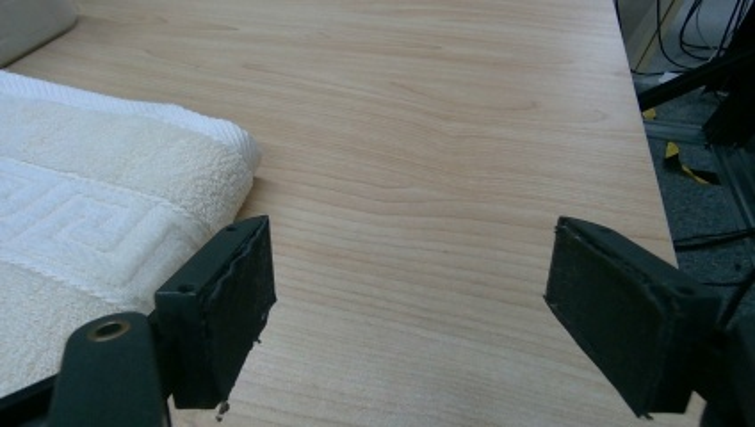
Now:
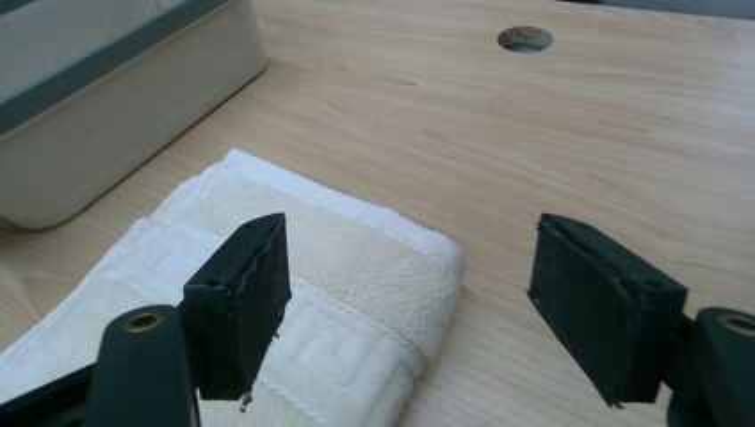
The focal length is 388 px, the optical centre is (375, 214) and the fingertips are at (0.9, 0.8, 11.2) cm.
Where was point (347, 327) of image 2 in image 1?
[118, 205]
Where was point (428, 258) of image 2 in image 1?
[207, 138]
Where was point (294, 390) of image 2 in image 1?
[43, 261]
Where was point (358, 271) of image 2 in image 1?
[133, 156]
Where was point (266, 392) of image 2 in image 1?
[6, 267]
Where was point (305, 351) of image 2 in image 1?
[64, 229]
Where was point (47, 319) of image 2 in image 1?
out of view
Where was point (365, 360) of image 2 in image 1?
[133, 227]
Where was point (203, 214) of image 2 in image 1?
out of view
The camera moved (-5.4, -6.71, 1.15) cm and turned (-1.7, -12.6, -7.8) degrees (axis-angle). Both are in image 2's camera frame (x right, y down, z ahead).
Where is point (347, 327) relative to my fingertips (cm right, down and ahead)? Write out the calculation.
Match in image 1: (118, 205)
Lens distortion: small
Without the rotation = (118, 205) rotated by (1.7, 12.6, 7.8) degrees = (230, 169)
Shift in y = 169 - 327 = -158 px
Pixels from centre = 169 - 214 = -45 px
Depth = (focal length * move down - pixels from centre * move ahead) / shift = (388 * (-6.71) - (-45) * 1.15) / (-158) = (-2603.48 - (-51.75)) / (-158) = -2551.73 / (-158) = 16.2 cm
Right of the camera = (x - centre x) * depth / focal length = (347 - 375) * 16.2 / 388 = -1.2 cm
Down from the camera = (y - centre y) * depth / focal length = (327 - 214) * 16.2 / 388 = 4.7 cm
From the fingertips = (right, down, depth) - fingertips = (-1.2, 4.7, 16.2) - (0.9, 0.8, 11.2) = (-2.1, 3.9, 5.0) cm
Between the fingers? no
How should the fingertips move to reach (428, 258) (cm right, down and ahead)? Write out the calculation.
Match in image 1: (207, 138)
Lens distortion: small
Without the rotation = (207, 138) rotated by (1.7, 12.6, 7.8) degrees = (312, 116)
Shift in y = 116 - 258 = -142 px
Pixels from centre = 116 - 214 = -98 px
Depth = (focal length * move down - pixels from centre * move ahead) / shift = (388 * (-6.71) - (-98) * 1.15) / (-142) = (-2603.48 - (-112.7)) / (-142) = -2490.78 / (-142) = 17.5 cm
Right of the camera = (x - centre x) * depth / focal length = (428 - 375) * 17.5 / 388 = 2.4 cm
Down from the camera = (y - centre y) * depth / focal length = (258 - 214) * 17.5 / 388 = 2.0 cm
From the fingertips = (right, down, depth) - fingertips = (2.4, 2.0, 17.5) - (0.9, 0.8, 11.2) = (1.5, 1.2, 6.3) cm
Between the fingers? no
